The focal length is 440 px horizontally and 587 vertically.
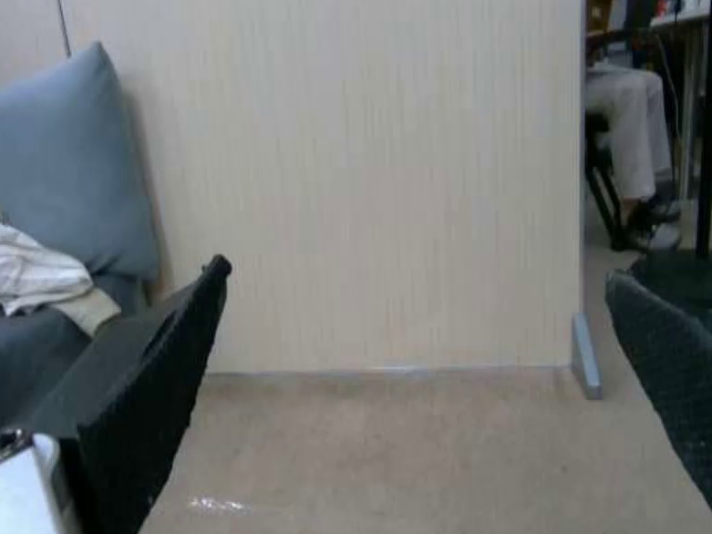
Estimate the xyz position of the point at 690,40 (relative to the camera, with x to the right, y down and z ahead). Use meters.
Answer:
(1.711, -0.871, 2.186)

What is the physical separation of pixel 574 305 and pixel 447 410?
364 millimetres

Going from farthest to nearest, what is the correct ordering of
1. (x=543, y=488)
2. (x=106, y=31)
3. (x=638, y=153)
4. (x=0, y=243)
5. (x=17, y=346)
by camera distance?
(x=638, y=153), (x=106, y=31), (x=0, y=243), (x=17, y=346), (x=543, y=488)

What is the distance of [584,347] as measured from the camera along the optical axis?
98.9 cm

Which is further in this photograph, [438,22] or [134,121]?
[134,121]

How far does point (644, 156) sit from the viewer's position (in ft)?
4.884

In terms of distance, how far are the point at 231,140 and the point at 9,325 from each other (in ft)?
1.802

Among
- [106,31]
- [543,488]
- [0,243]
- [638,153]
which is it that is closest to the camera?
[543,488]

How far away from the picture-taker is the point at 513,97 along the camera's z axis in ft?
3.199

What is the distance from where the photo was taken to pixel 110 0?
1147 mm

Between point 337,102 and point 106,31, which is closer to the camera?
point 337,102

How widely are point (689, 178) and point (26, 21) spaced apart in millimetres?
2875

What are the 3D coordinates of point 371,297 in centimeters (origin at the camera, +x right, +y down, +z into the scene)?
(4.1, 5.9, 114.1)

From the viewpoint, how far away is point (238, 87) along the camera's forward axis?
111.2cm

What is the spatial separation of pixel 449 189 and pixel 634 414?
0.535m

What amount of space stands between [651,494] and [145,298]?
1.239 m

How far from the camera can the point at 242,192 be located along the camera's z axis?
116.3 centimetres

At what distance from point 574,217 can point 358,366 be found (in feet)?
1.976

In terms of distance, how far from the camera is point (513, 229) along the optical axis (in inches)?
40.46

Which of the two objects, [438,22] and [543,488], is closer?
[543,488]

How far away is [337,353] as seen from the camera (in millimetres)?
1195

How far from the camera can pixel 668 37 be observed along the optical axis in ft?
7.101

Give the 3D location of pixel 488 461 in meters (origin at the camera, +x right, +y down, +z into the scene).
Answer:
(0.252, 0.278, 0.825)
